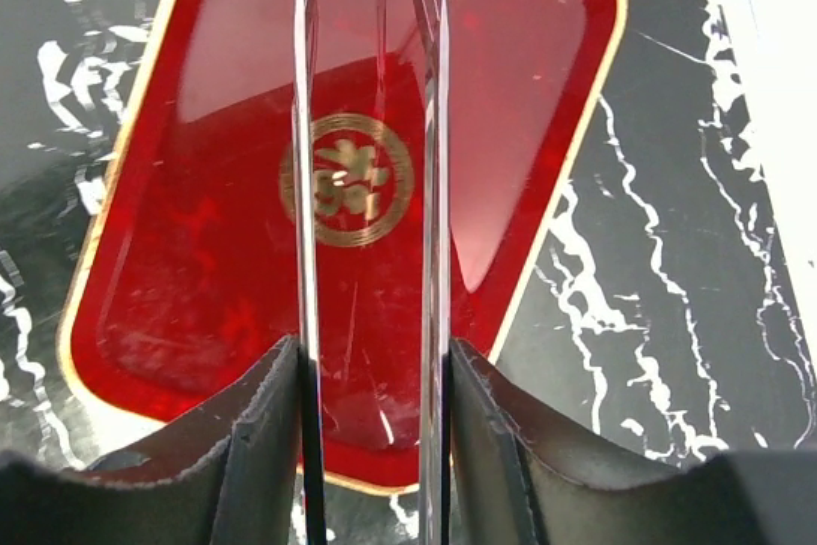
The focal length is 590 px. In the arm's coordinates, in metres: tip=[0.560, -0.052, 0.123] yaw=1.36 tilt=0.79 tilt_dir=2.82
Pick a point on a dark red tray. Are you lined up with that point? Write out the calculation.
Dark red tray: pixel (195, 285)
Where the gripper would land if lowered straight down: (350, 299)
Error right in the picture ≈ -0.065 m
Error up in the picture ≈ 0.008 m
Picture right, in the arm's axes = (cos(yaw), sin(yaw)) = (cos(1.36), sin(1.36)) = (0.209, 0.978)
Picture up, in the arm's axes = (-sin(yaw), cos(yaw)) = (-0.978, 0.209)
Move = error right * picture right + error up * picture up = -0.065 * (0.209, 0.978) + 0.008 * (-0.978, 0.209) = (-0.021, -0.062) m
Goal = tip + move = (0.560, -0.052) + (-0.021, -0.062) = (0.539, -0.114) m
Distance to move = sqrt((-0.021)^2 + (-0.062)^2) = 0.065 m
Lined up (within 0.02 m)? 0.065 >= 0.02, so no
